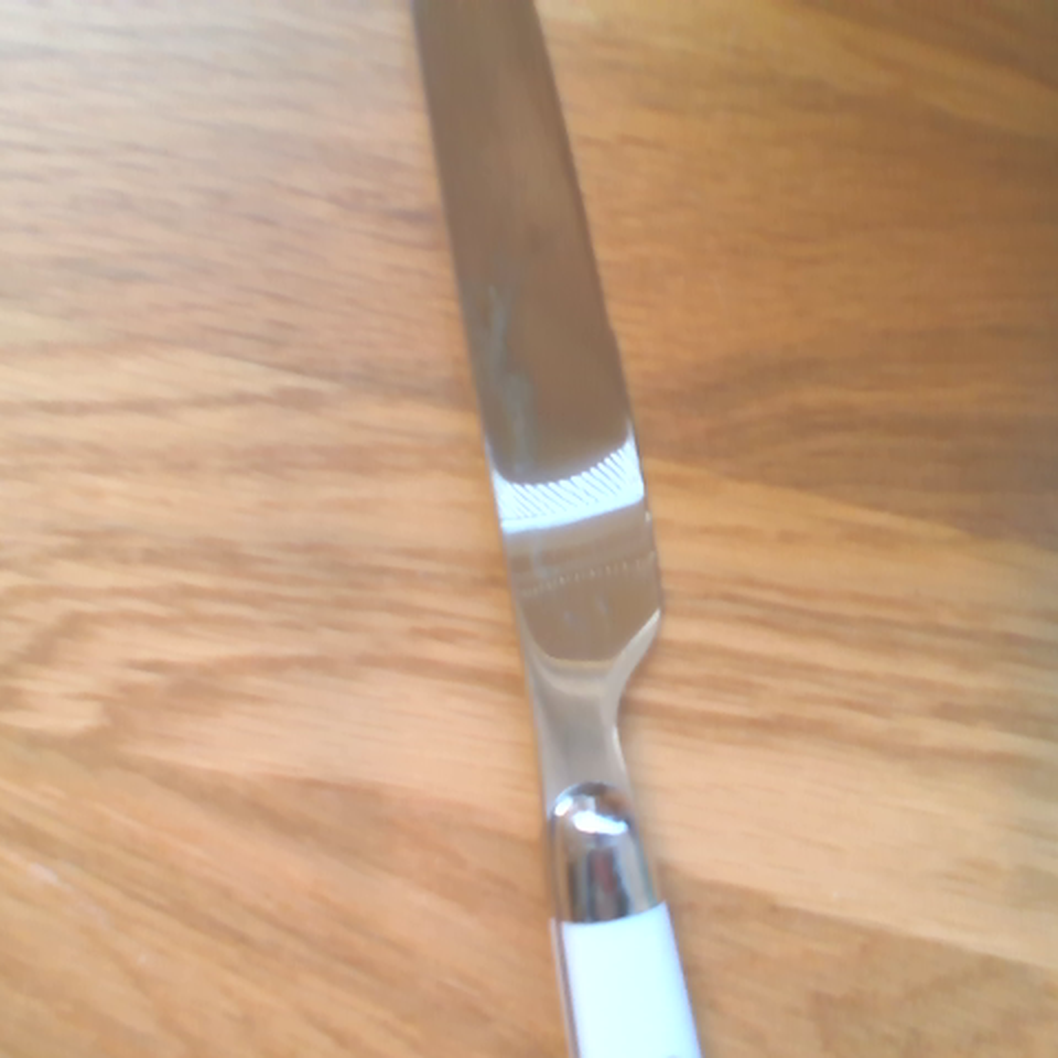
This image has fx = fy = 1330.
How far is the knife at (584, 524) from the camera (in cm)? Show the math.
Actual span ≈ 1.8 cm
Edge pixels: (503, 536), (649, 515)
Apparent span = √((649 − 503)² + (536 − 515)²) = 148 px
Distance from the camera = focal length × actual span / apparent span = 1330 × 1.8 / 148 = 16.2 cm
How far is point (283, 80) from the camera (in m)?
0.165
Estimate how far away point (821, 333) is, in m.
0.166
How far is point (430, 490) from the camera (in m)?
0.165
